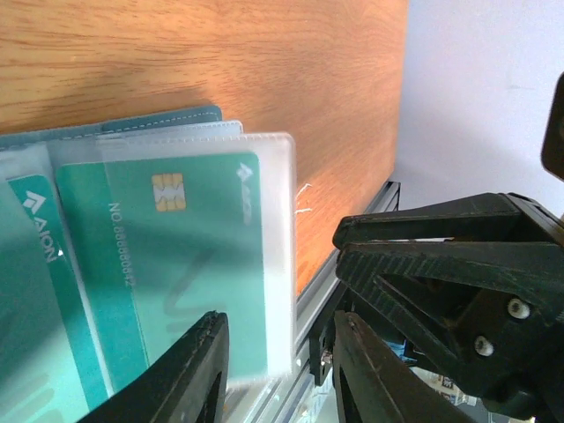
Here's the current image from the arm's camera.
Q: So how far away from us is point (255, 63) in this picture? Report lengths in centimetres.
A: About 17.1cm.
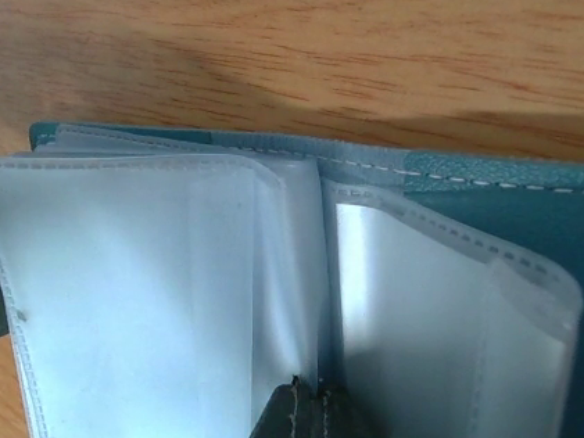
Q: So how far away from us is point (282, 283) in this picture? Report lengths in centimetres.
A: About 8.6cm.
